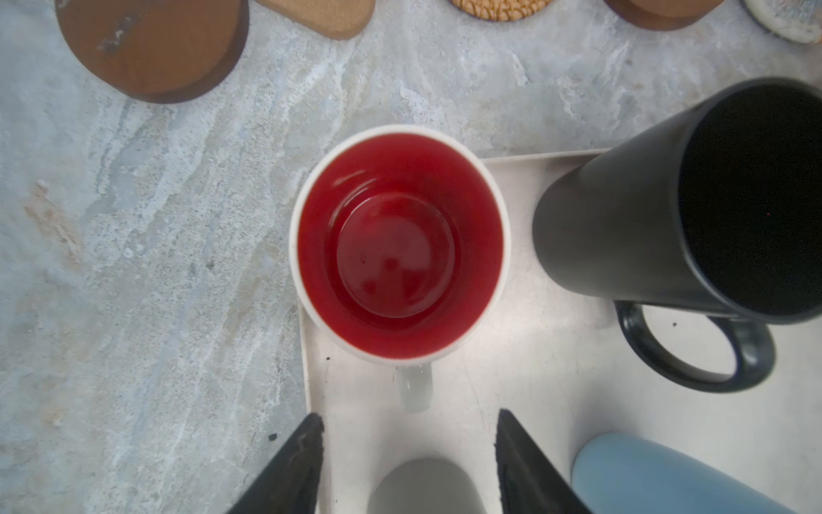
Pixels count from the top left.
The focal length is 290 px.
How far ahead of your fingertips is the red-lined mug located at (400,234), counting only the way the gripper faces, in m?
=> 0.113
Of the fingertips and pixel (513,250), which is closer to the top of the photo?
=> pixel (513,250)
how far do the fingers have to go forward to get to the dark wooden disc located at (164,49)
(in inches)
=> 6.0
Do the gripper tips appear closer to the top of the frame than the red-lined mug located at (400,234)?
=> no
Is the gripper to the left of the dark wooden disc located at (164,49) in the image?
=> no
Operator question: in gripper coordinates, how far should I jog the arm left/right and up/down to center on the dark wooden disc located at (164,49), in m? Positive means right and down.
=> -0.143, -0.118
